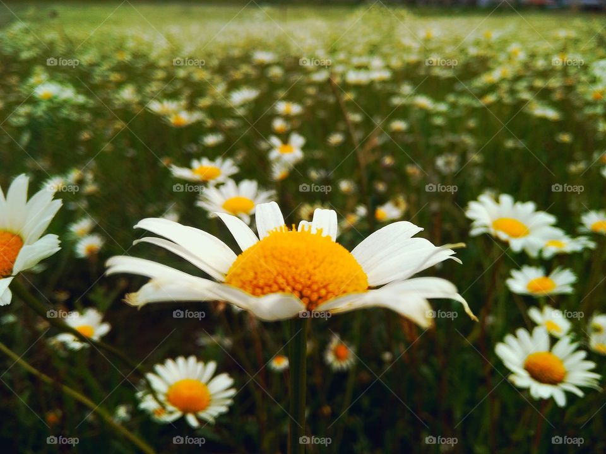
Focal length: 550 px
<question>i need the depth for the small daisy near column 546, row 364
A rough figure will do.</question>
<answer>19 cm</answer>
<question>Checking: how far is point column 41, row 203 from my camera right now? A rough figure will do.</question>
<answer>13 cm</answer>
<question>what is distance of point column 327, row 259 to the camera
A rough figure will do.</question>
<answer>11 cm</answer>
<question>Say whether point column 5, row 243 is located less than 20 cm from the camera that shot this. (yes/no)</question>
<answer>yes</answer>
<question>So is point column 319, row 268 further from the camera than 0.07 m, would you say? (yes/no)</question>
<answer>yes</answer>
